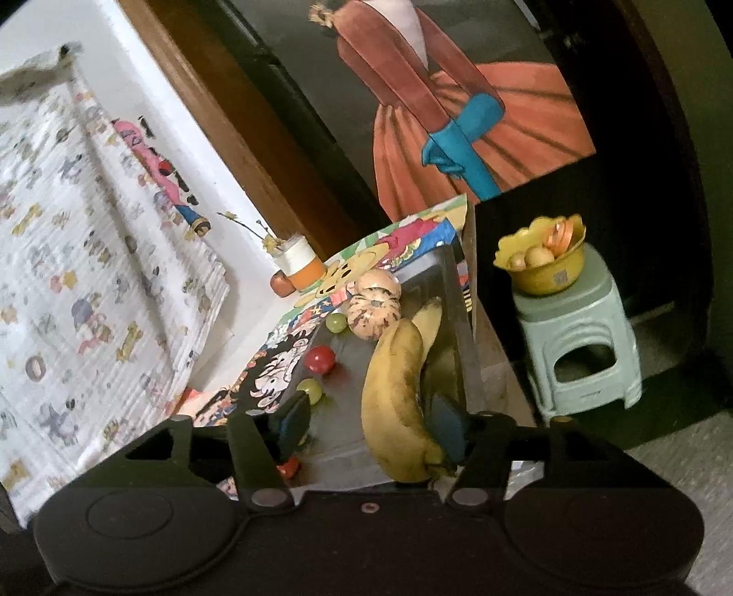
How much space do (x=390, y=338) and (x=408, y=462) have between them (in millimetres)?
92

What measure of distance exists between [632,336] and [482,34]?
0.804 metres

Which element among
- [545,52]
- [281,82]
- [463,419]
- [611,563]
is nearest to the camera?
[611,563]

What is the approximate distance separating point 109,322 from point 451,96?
85.0 cm

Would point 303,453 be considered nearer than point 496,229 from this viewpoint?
Yes

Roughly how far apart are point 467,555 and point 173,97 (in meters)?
0.958

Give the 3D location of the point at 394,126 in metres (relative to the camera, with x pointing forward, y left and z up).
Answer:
(0.764, -0.062, 0.474)

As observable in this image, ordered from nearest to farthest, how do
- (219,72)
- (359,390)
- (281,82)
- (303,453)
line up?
(303,453) < (359,390) < (219,72) < (281,82)

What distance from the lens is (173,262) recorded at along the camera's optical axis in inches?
22.28

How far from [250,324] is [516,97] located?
81.6 cm

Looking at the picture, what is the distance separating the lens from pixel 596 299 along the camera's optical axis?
581 mm

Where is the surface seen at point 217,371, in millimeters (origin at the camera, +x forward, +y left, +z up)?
(604, 291, -106)

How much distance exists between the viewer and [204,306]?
599mm

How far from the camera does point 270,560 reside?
40mm

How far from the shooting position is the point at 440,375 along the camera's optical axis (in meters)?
0.244

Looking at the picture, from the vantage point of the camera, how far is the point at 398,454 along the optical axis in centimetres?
14.7

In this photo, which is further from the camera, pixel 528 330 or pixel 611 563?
pixel 528 330

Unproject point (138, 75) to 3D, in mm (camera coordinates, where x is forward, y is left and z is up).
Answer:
(573, 608, 630)

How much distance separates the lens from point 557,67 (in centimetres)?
56.2

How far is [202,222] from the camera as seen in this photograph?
0.682 meters

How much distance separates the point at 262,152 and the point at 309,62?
0.965ft

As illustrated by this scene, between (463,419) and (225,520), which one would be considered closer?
(225,520)

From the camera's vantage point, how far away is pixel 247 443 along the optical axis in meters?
0.075
